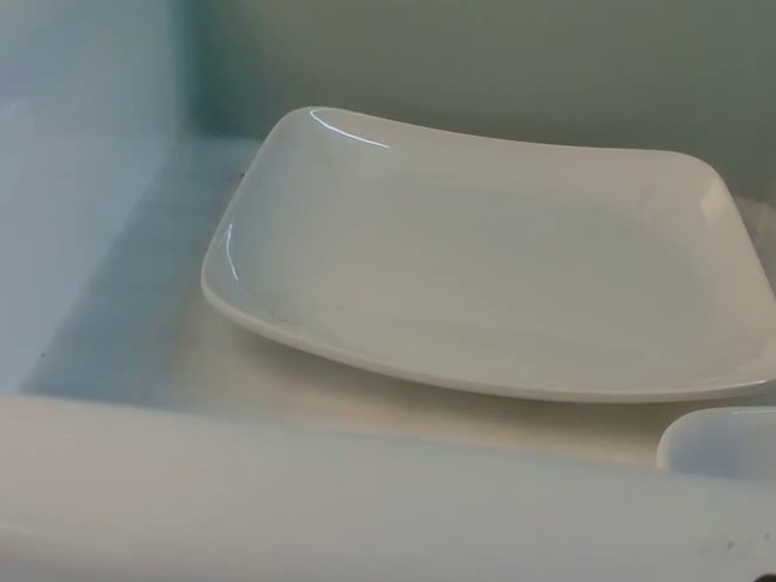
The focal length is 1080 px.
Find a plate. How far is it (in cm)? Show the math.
Pixel: (482, 264)
Edges: (220, 226), (774, 298)
Apparent size = √((774 - 220)² + (298 - 226)²) = 559 px
Physical size ≈ 25.2 cm
Depth = focal length × physical size / apparent size = 1080 × 25.2 / 559 = 48.7 cm
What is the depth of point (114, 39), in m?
0.451
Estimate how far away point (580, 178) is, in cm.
58.2
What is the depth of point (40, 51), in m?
0.379
